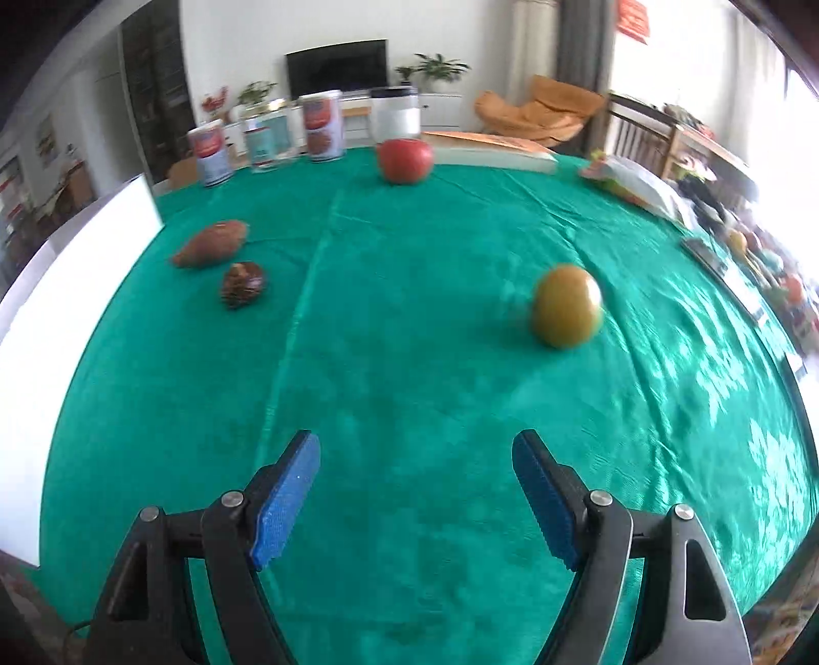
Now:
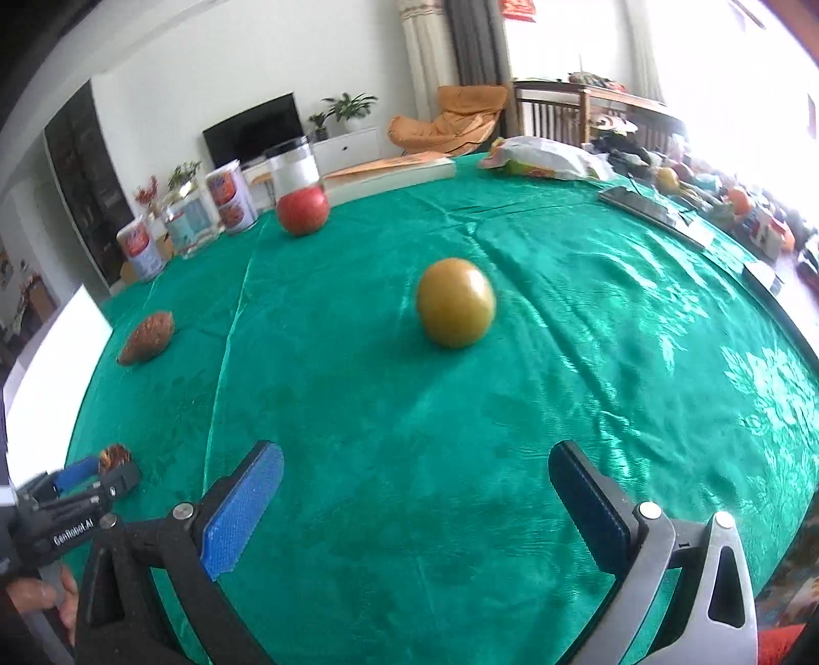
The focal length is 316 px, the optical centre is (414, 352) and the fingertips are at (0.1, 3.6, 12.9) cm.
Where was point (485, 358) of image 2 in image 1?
[578, 365]
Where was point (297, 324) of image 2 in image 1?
[394, 275]
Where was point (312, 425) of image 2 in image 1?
[407, 384]
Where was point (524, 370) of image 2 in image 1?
[607, 386]
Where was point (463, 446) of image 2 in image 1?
[551, 441]
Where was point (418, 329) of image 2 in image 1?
[524, 320]
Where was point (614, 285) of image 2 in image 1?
[684, 333]
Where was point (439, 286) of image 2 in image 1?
[565, 289]
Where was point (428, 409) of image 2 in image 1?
[526, 399]
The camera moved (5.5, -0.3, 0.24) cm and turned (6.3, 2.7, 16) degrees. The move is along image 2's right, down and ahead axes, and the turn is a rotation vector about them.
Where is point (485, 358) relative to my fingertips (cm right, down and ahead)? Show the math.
Same point in image 1: (578, 365)
Lens distortion: too large to triangulate
Depth ≈ 18.5 cm
Right of the camera = (x − centre x) × depth / focal length = (485 − 414) × 18.5 / 316 = 4.2 cm
Down from the camera = (y − centre y) × depth / focal length = (358 − 352) × 18.5 / 316 = 0.4 cm
From the fingertips = (right, down, depth) − fingertips = (4.2, 0.4, 18.5) − (0.1, 3.6, 12.9) = (4.1, -3.2, 5.6) cm
Between the fingers? no
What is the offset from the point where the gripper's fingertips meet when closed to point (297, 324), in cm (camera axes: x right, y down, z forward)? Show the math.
Same point in image 1: (394, 275)
Lens distortion: too large to triangulate
Depth ≈ 23.9 cm
Right of the camera ≈ -9.3 cm
Down from the camera ≈ -2.2 cm
From the fingertips = (right, down, depth) − fingertips = (-9.3, -2.2, 23.9) − (0.1, 3.6, 12.9) = (-9.4, -5.8, 11.0) cm
Between the fingers? no
